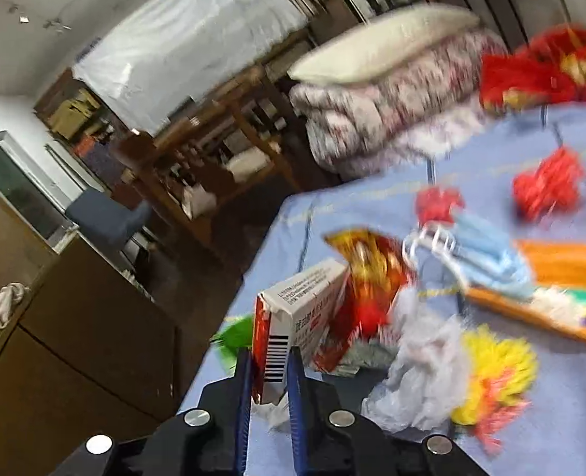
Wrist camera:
Question: Range to the point at (x=155, y=307)? Roughly is fine.
Answer: 4ft

Question: How far apart are the point at (x=155, y=307) and the point at (x=220, y=50) in real space, point to point? Roughly is fine.
Answer: 8ft

Question: How far from the camera would you say the point at (x=51, y=58) is? Roughly is fine.
Answer: 7ft

Question: what is distance of the point at (x=130, y=352) to the camera
Roughly is fine.
Answer: 3ft

Question: How far from the point at (x=155, y=213) is the point at (x=130, y=352)? Roughly is fine.
Answer: 5ft

Question: What is the distance between the point at (x=322, y=419) and the point at (x=51, y=58), measured point to point? Roughly is fine.
Answer: 12ft

Question: the depth at the point at (x=220, y=50)? Roughly is fine.
Answer: 9ft

